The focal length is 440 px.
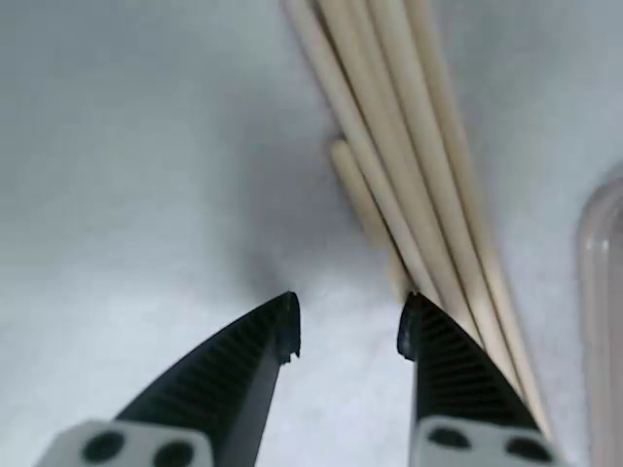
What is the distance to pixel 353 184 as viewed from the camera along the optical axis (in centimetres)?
12.4

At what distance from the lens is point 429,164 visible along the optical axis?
12.3 cm

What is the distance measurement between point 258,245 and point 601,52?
10.9 cm

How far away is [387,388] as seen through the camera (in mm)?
156

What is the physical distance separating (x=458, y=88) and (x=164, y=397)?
10.5 cm

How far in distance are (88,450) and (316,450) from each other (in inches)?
4.21

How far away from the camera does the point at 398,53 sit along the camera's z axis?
0.110 meters

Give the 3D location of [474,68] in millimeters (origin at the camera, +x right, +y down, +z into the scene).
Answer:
(41, -44, 118)

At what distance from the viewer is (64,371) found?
0.141 meters

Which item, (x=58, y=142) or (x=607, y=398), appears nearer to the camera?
(x=58, y=142)

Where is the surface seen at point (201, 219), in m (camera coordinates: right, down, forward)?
(-0.035, -0.004, 0.125)

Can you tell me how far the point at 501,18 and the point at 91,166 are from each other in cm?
11.4

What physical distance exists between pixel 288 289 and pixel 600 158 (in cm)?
10.0

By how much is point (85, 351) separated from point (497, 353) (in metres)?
0.136

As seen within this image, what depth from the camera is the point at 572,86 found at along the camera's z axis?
0.398 feet

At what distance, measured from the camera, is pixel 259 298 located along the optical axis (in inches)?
5.39

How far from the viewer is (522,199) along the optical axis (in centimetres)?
13.3

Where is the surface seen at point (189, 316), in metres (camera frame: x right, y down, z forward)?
(-0.042, 0.026, 0.137)

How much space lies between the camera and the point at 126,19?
0.346 ft
